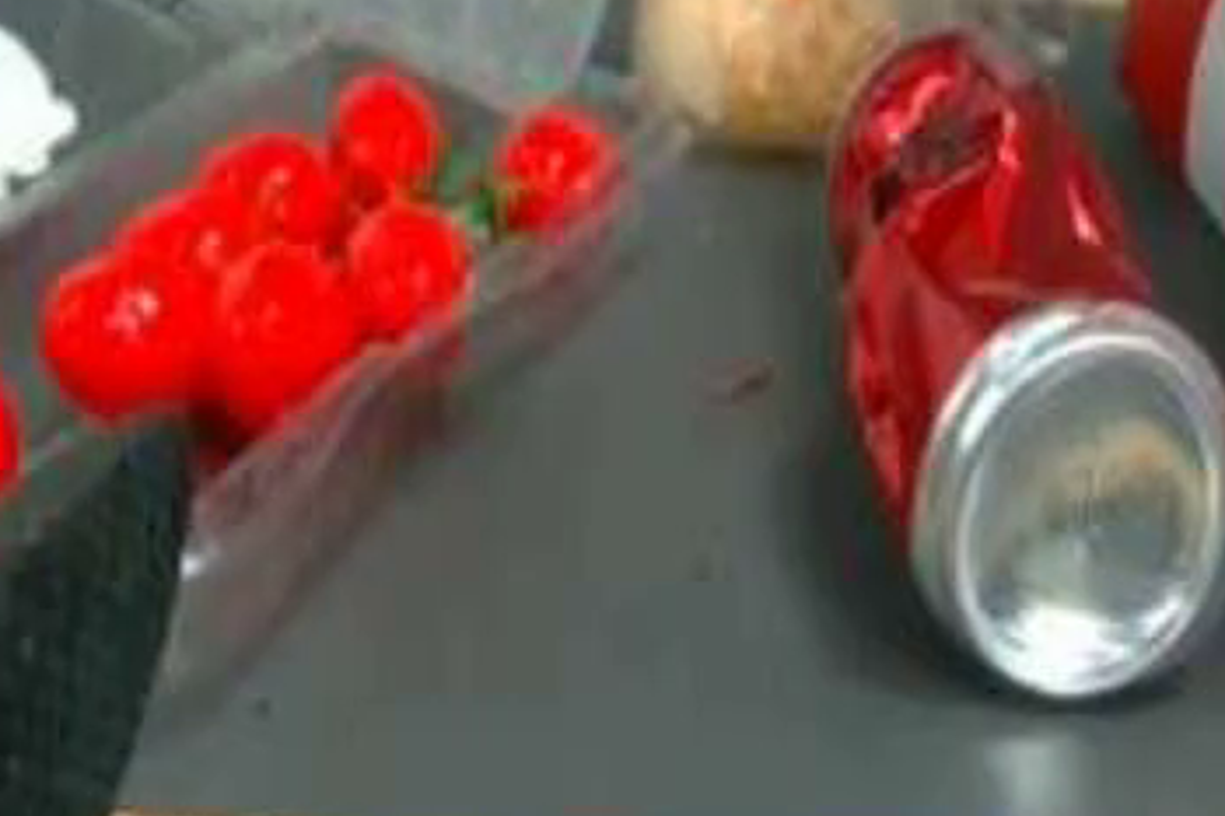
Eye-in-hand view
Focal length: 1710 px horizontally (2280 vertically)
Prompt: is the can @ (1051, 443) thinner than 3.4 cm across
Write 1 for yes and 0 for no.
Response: 0

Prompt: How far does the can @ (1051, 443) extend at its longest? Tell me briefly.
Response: Approximately 13.4 cm.

